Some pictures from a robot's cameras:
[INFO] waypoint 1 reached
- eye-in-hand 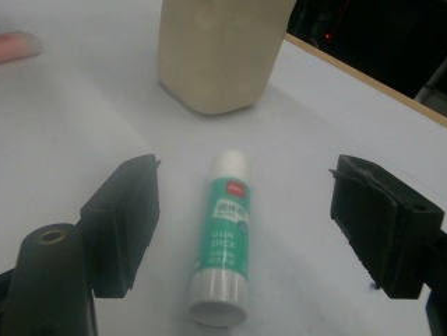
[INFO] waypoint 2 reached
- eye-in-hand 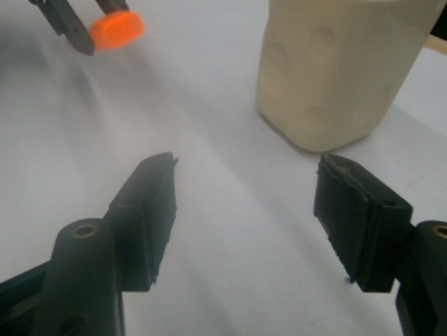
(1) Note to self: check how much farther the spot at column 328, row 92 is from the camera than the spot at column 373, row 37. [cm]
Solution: 2.4 cm
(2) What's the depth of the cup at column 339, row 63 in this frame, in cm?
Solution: 16.5 cm
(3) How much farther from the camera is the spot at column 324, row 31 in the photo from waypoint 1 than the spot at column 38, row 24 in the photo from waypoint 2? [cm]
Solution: 147.2 cm
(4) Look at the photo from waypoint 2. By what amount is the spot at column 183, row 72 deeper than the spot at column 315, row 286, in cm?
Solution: 13.6 cm
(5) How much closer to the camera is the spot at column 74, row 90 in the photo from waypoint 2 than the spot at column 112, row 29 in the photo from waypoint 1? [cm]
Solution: 7.9 cm
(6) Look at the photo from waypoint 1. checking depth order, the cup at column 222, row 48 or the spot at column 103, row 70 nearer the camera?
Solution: the cup at column 222, row 48
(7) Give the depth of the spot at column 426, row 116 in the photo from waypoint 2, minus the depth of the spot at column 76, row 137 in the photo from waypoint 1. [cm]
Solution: 6.5 cm
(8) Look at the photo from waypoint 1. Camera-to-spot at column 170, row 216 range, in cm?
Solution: 17.3 cm
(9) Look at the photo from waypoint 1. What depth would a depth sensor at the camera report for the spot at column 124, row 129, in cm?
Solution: 21.9 cm
